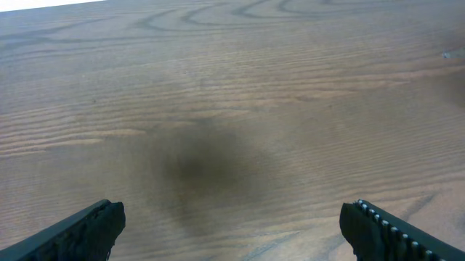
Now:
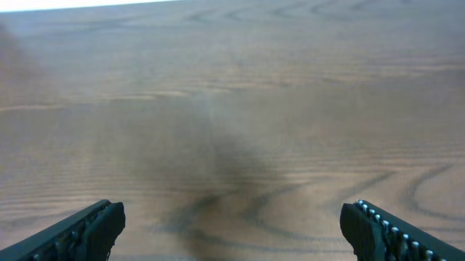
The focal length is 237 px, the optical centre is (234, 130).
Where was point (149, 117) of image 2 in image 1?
[97, 168]
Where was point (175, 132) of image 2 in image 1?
[131, 186]
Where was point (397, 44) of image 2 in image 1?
[373, 46]
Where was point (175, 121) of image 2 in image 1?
[130, 170]
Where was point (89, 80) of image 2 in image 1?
[13, 122]
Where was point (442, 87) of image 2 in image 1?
[421, 97]
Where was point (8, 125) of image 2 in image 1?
out of view
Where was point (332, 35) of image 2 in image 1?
[304, 38]
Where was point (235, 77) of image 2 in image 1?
[197, 103]
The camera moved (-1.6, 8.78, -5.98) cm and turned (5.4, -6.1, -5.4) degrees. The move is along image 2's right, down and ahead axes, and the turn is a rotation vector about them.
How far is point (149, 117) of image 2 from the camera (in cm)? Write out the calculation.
Match in image 1: (97, 168)
Lens distortion: small
Corrected for the turn = (97, 168) rotated by (-5.4, 6.1, 5.4) degrees = (123, 177)
Parallax in y = 177 - 117 = 60 px
Pixels from centre = 177 - 130 = 47 px
Depth = (focal length * move down - pixels from centre * move ahead) / parallax = (237 * 8.78 - 47 * (-5.98)) / 60 = (2080.86 - (-281.06)) / 60 = 2361.92 / 60 = 39.4 cm
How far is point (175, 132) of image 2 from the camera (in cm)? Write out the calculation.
Match in image 1: (131, 186)
Lens distortion: small
Corrected for the turn = (131, 186) rotated by (-5.4, 6.1, 5.4) degrees = (152, 199)
Parallax in y = 199 - 132 = 67 px
Pixels from centre = 199 - 130 = 69 px
Depth = (focal length * move down - pixels from centre * move ahead) / parallax = (237 * 8.78 - 69 * (-5.98)) / 67 = (2080.86 - (-412.62)) / 67 = 2493.48 / 67 = 37.2 cm
